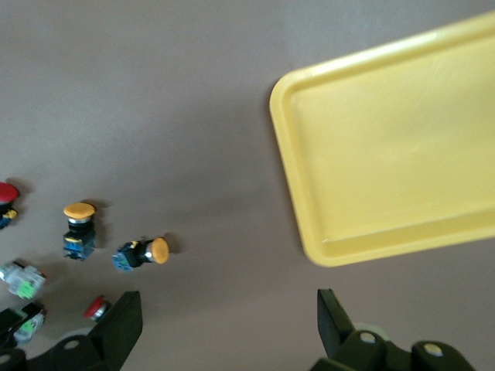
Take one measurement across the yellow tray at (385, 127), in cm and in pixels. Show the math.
True size ≈ 26.2 cm
Edge pixels: (379, 47), (427, 248)
Size in the image = √((427 − 379)² + (248 − 47)²) = 207 px
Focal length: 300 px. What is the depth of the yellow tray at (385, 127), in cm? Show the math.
Distance from the camera = focal length × true size / size in the image = 300 × 26.2 / 207 = 38.0 cm
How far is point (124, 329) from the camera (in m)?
0.128
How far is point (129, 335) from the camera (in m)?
0.134
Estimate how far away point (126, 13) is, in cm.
35.5
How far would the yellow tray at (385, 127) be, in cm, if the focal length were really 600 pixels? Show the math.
Distance from the camera = focal length × true size / size in the image = 600 × 26.2 / 207 = 75.9 cm
